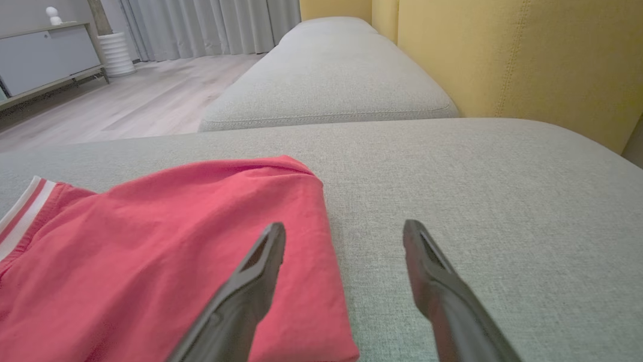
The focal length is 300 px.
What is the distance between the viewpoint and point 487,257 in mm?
188

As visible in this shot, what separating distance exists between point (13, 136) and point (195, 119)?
1097mm

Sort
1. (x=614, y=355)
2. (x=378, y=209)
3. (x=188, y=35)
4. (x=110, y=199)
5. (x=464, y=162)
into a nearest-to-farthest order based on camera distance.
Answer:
1. (x=614, y=355)
2. (x=110, y=199)
3. (x=378, y=209)
4. (x=464, y=162)
5. (x=188, y=35)

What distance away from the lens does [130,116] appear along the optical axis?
1879mm

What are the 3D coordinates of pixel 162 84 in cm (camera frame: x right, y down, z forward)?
(-132.4, -80.0, 259.9)

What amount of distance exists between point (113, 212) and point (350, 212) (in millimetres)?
156

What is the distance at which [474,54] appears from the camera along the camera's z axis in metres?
0.59

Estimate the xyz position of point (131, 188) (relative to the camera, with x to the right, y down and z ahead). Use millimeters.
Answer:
(-117, 5, 187)

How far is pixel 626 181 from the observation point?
257 millimetres

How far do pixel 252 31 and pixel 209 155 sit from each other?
3.68 meters

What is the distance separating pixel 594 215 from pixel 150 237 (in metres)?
0.32

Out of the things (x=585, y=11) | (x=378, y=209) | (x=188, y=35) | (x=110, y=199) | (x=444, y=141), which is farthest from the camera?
(x=188, y=35)

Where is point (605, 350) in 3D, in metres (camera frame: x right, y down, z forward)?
(0.149, 0.088, 0.134)

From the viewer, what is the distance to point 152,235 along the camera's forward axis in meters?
0.17

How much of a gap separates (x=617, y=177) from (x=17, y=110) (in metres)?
3.33

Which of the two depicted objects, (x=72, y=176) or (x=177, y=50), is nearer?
(x=72, y=176)

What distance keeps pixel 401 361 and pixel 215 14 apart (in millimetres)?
4079

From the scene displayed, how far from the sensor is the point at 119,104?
7.053ft

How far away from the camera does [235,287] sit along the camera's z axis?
78mm

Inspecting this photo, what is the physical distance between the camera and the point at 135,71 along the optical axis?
323.8 cm

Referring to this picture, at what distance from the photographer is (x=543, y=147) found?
0.33m

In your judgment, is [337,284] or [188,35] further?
[188,35]
